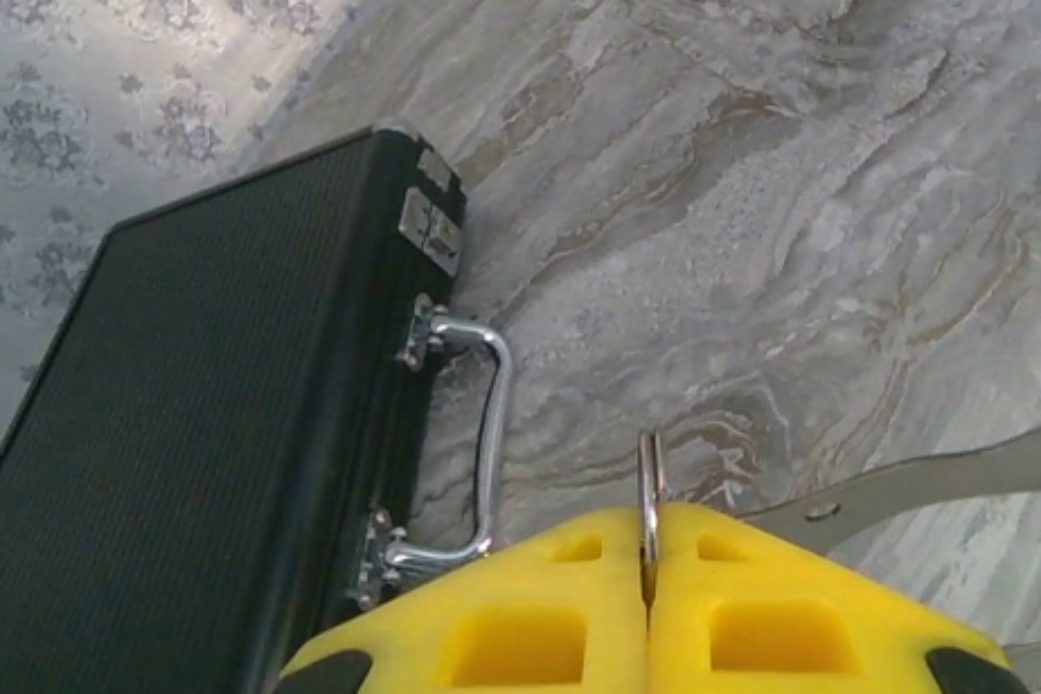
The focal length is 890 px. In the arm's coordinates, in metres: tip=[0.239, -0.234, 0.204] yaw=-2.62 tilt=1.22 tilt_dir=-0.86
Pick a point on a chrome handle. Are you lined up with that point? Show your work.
Chrome handle: at (490, 426)
Where the gripper would land if lowered vertically: below the picture
Offset right in the picture ≈ -0.152 m
Offset up in the picture ≈ 0.136 m
Picture right, in the arm's axes = (cos(yaw), sin(yaw)) = (cos(-2.62), sin(-2.62)) = (-0.867, -0.498)
Picture up, in the arm's axes = (-sin(yaw), cos(yaw)) = (0.498, -0.867)
Move = offset right × picture right + offset up × picture up = -0.152 × (-0.867, -0.498) + 0.136 × (0.498, -0.867) = (0.200, -0.042) m
Goal = tip + move = (0.239, -0.234) + (0.200, -0.042) = (0.439, -0.276) m
Length of the move = √(0.200² + (-0.042)²) = 0.204 m
Lined up (within 0.02 m)? 0.204 ≥ 0.02, so no
